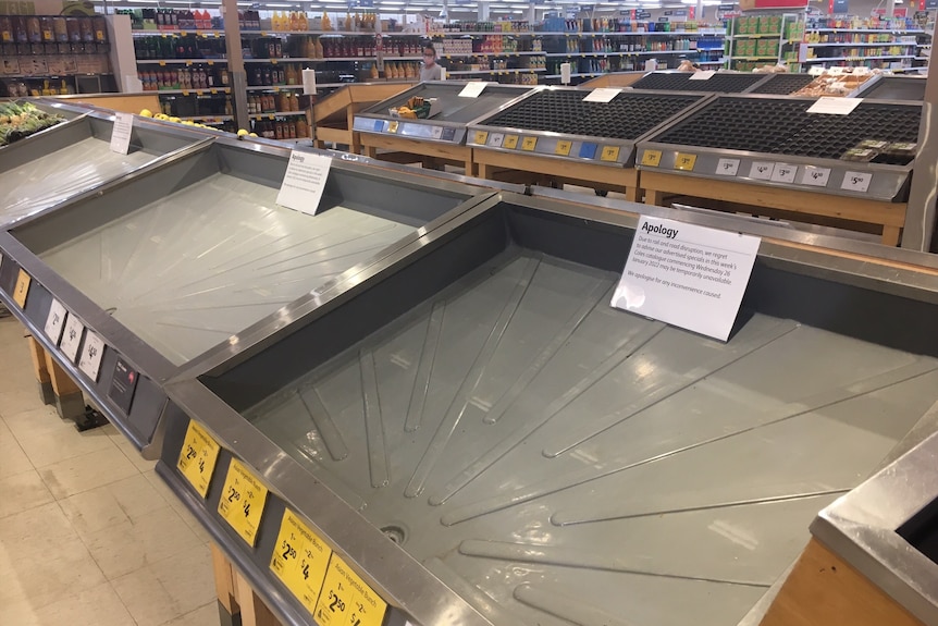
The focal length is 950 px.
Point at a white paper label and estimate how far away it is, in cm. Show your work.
Location: (687, 275)
Edge pixels: (622, 272), (748, 279)
Apparent size = sqrt((748 - 622)^2 + (279 - 272)^2) = 126 px
Physical size ≈ 22.3 cm
Depth = focal length * physical size / apparent size = 950 * 22.3 / 126 = 168.1 cm
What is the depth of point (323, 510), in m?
1.395
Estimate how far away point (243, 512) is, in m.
1.531
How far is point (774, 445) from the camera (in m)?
1.486
